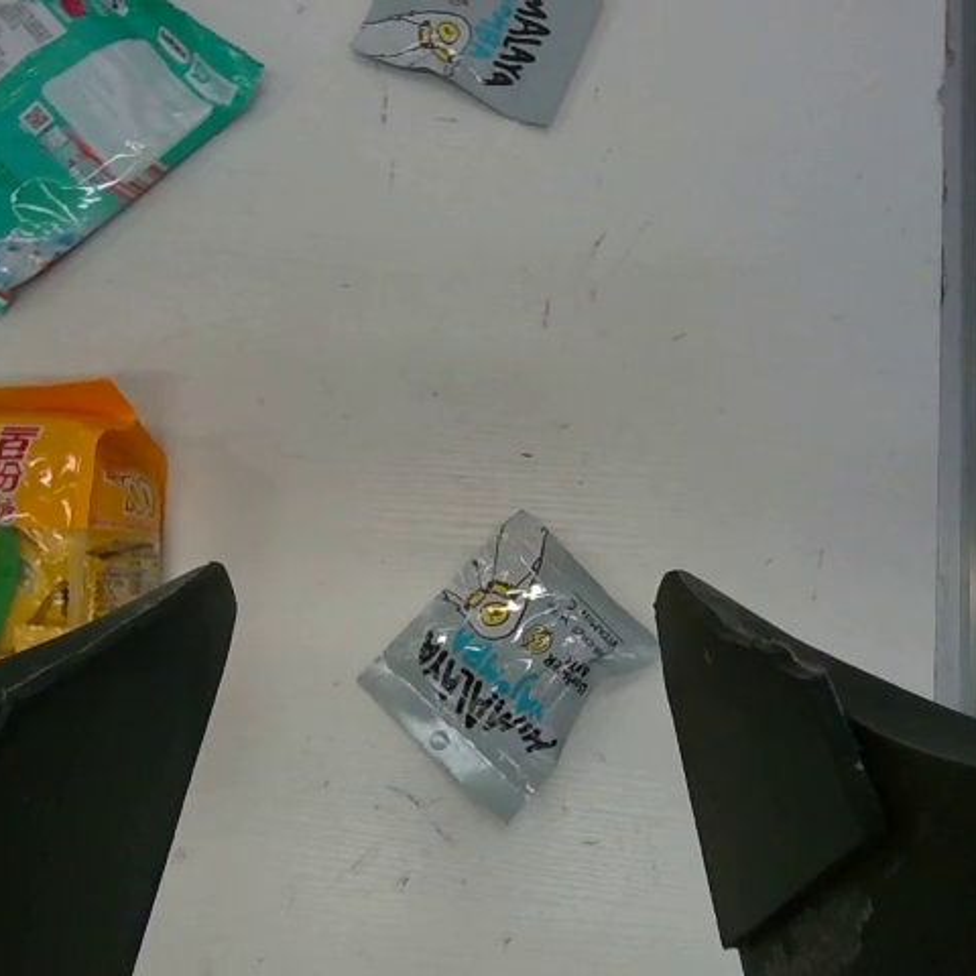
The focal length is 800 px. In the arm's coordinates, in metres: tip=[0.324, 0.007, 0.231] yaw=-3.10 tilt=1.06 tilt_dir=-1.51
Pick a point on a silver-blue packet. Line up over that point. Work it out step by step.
Silver-blue packet: at (509, 51)
Going straight down, the gripper lands at: (473, 620)
Error right in the picture ≈ 0.016 m
Error up in the picture ≈ 0.278 m
Picture right, in the arm's axes = (cos(yaw), sin(yaw)) = (cos(-3.10), sin(-3.10)) = (-0.999, -0.042)
Picture up, in the arm's axes = (-sin(yaw), cos(yaw)) = (0.042, -0.999)
Move = error right × picture right + error up × picture up = 0.016 × (-0.999, -0.042) + 0.278 × (0.042, -0.999) = (-0.004, -0.278) m
Goal = tip + move = (0.324, 0.007) + (-0.004, -0.278) = (0.320, -0.271) m
Distance to move = √((-0.004)² + (-0.278)²) = 0.278 m
Lined up before the move (within 0.02 m)? 0.278 ≥ 0.02, so no
